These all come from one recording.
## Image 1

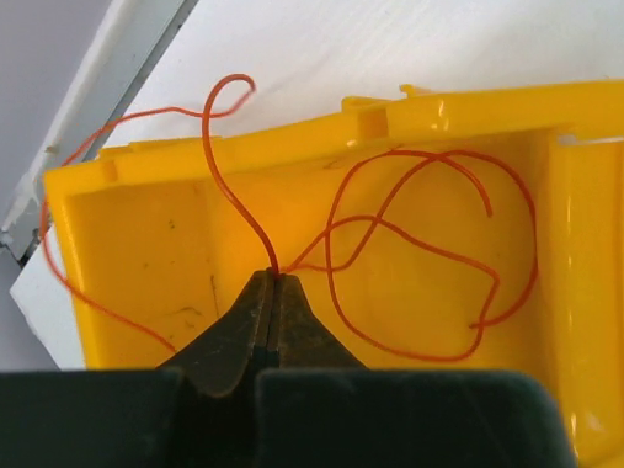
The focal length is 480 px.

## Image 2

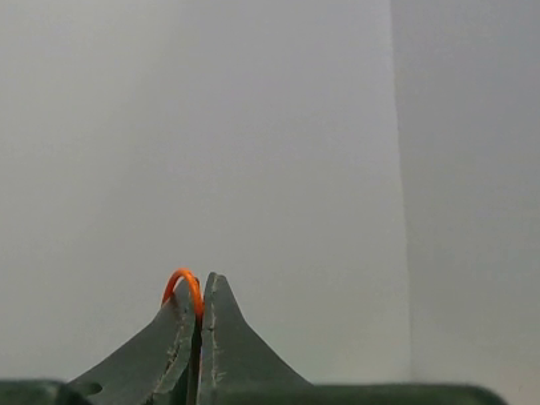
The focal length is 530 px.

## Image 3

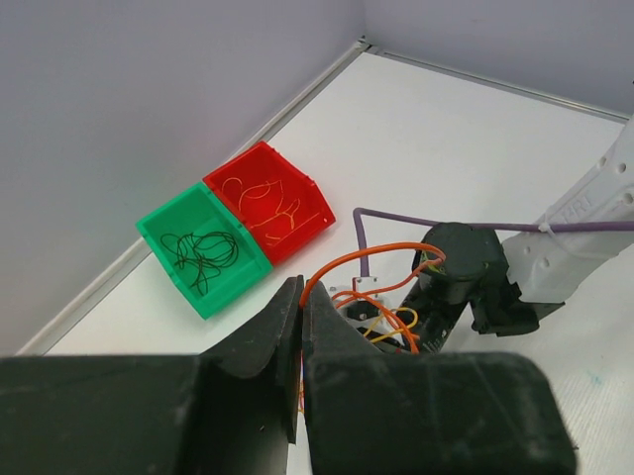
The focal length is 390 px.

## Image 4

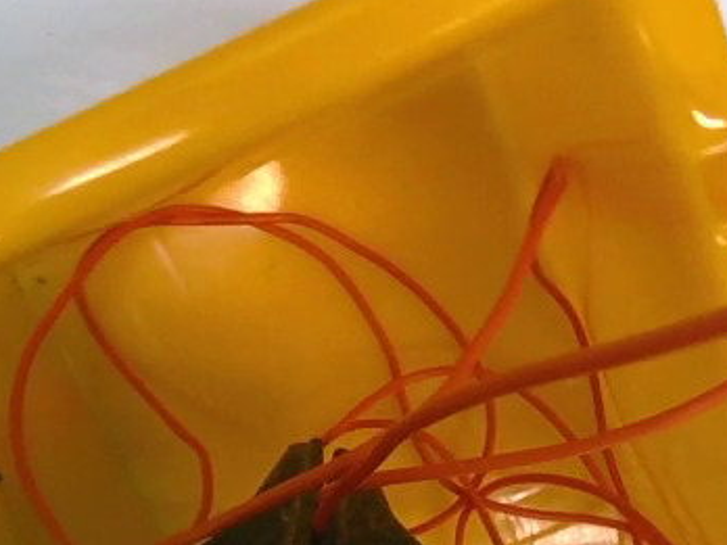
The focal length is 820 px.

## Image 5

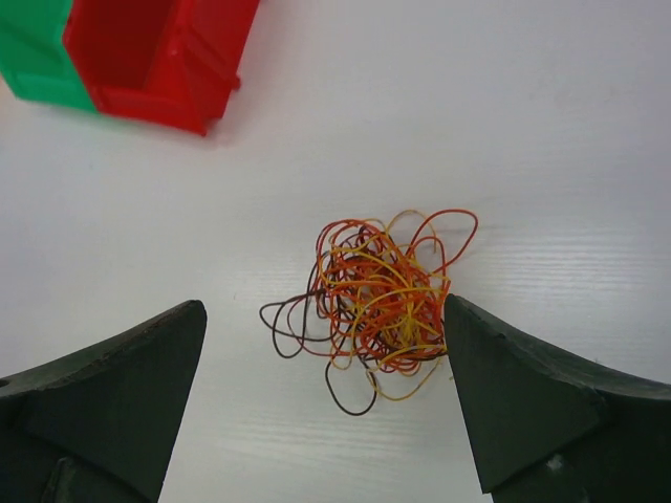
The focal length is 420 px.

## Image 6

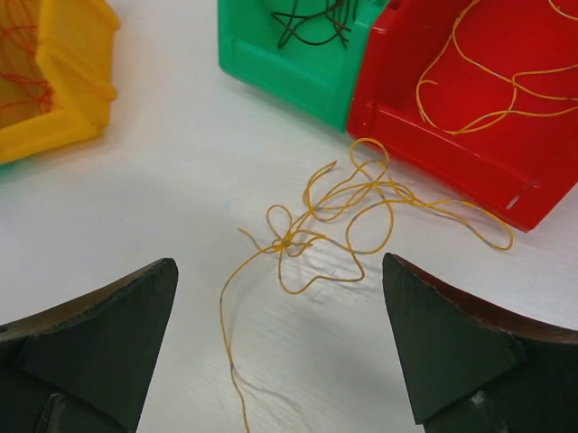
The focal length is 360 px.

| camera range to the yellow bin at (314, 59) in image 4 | 88 millimeters. |
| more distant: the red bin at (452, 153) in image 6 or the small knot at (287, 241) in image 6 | The small knot. |
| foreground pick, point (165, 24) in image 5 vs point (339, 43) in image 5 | Point (339, 43) in image 5. |
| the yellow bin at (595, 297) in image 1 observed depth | 132 millimeters. |
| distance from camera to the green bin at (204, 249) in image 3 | 626 millimeters. |
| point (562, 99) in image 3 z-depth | 719 millimeters. |
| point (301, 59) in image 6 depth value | 284 millimeters. |
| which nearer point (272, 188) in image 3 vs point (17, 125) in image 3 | Point (17, 125) in image 3. |
